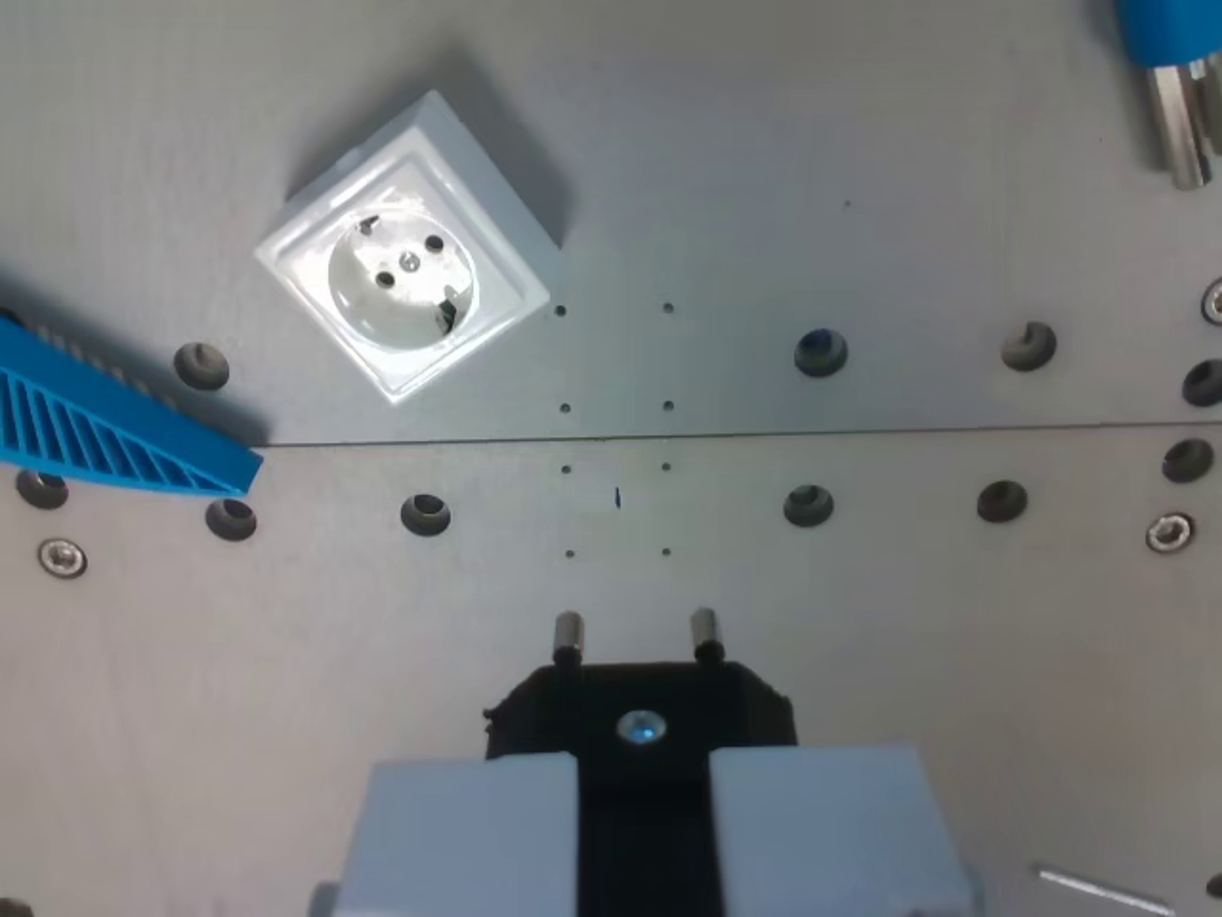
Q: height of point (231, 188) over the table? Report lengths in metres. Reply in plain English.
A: Point (231, 188) is 0.000 m above the table.
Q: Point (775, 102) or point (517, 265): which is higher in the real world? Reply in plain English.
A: The one that's higher is point (517, 265).
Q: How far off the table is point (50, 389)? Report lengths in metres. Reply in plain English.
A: Relative to the table, the height of point (50, 389) is 0.031 m.
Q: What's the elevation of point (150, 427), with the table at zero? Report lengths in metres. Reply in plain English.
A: Measured up from the table, point (150, 427) is at 0.024 m.
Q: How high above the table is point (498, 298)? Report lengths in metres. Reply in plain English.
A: Point (498, 298) is 0.050 m above the table.
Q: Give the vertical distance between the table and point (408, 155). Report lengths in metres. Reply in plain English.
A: Point (408, 155) is 0.047 m above the table.
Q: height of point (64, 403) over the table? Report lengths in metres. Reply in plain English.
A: Relative to the table, the height of point (64, 403) is 0.030 m.
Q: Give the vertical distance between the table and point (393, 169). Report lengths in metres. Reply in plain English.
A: Measured up from the table, point (393, 169) is at 0.048 m.
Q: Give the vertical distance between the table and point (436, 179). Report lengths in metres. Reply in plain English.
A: Measured up from the table, point (436, 179) is at 0.048 m.
